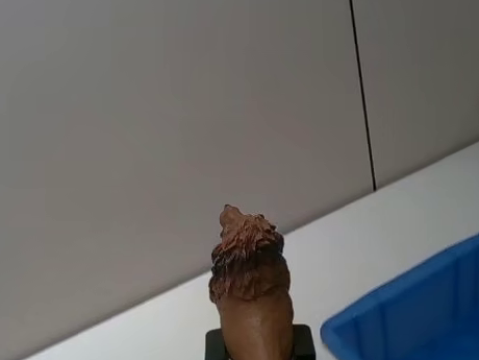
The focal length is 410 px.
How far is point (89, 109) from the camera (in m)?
0.397
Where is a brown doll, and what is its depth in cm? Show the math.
Location: (250, 283)
Endpoints: (221, 318), (293, 311)
Size in pixels = √((293 − 221)² + (318 − 311)²) = 72 px
Actual size ≈ 2.9 cm
Depth = focal length × actual size / size in pixels = 410 × 2.9 / 72 = 16.5 cm
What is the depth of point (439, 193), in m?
0.538
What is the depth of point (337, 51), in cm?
49.0
